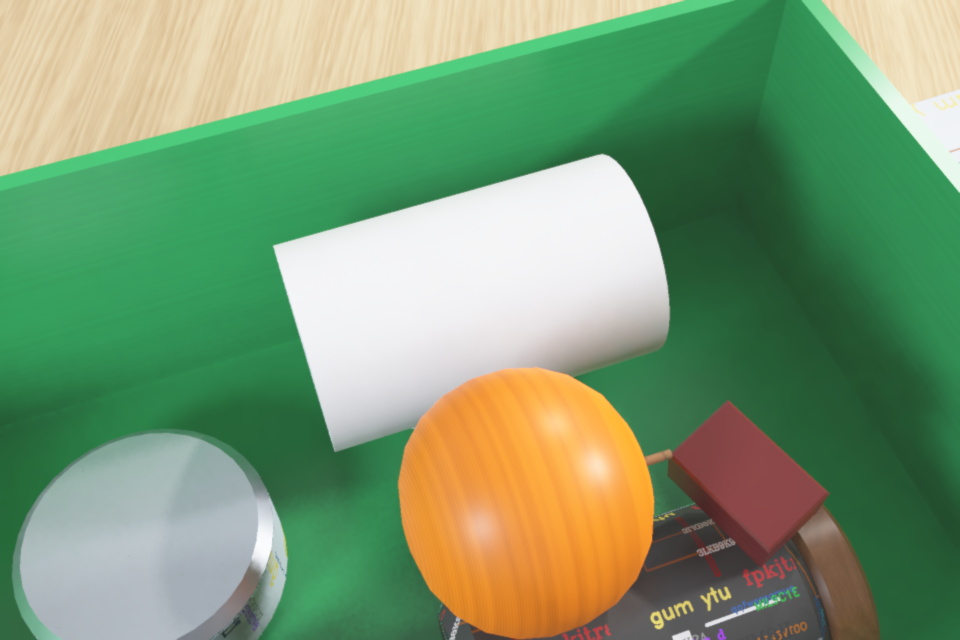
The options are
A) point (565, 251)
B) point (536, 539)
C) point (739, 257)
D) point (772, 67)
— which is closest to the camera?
point (536, 539)

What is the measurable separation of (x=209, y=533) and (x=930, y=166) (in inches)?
10.01

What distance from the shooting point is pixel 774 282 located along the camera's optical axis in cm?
45.0

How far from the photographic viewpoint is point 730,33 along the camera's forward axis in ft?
1.269

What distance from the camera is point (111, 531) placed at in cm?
35.6

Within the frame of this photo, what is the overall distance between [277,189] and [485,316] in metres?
0.095

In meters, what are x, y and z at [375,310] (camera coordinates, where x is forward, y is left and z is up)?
(0.321, 0.031, 0.003)

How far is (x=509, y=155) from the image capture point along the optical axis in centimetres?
39.8

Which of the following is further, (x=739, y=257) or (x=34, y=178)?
(x=739, y=257)

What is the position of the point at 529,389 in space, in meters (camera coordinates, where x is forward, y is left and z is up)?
(0.271, -0.012, -0.017)

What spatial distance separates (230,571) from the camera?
34.6 centimetres

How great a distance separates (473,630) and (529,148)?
0.179m

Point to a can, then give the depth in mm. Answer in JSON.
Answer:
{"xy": [152, 544], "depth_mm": 352}

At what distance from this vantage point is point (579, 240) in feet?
1.092

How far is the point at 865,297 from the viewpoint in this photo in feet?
1.279

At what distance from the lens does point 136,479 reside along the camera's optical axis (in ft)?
1.202

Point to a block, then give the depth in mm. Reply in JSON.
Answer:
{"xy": [745, 483], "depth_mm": 293}

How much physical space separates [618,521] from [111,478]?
0.190m

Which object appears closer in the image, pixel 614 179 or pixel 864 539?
pixel 614 179
